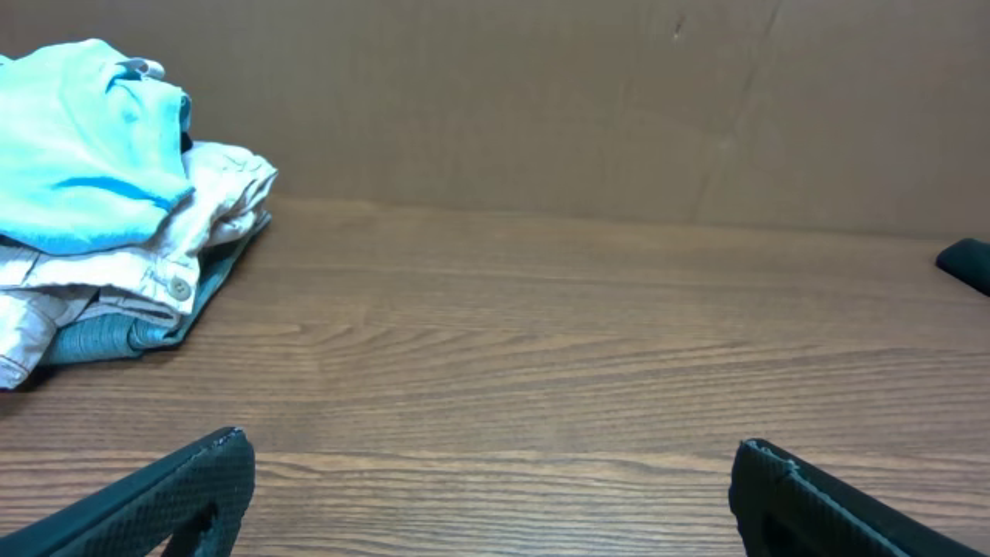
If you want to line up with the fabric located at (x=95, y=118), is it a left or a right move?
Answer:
left
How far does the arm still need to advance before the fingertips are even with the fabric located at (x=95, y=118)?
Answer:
~265 mm
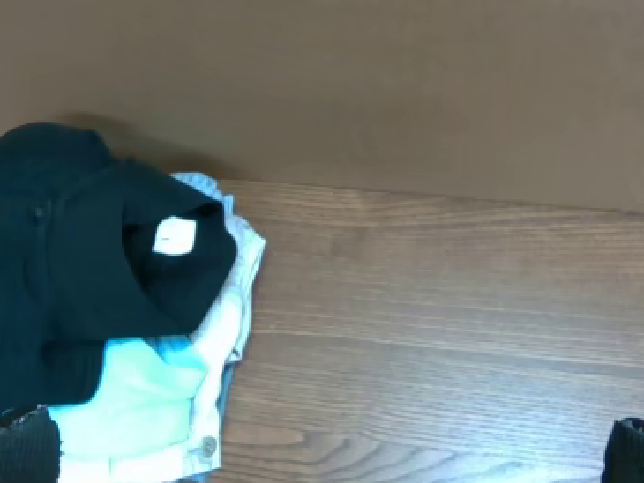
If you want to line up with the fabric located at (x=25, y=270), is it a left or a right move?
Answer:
left
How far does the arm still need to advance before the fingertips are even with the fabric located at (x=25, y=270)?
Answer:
~254 mm
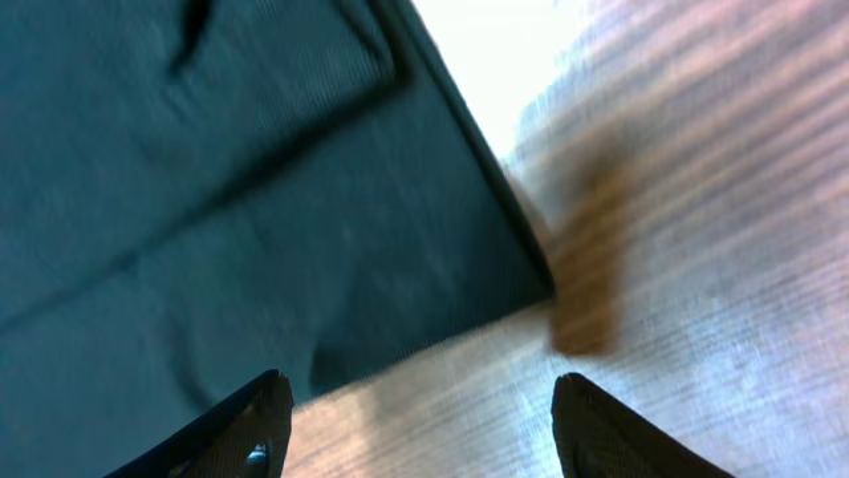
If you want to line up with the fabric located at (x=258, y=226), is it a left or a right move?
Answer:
left
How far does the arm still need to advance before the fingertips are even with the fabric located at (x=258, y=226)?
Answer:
~43 mm
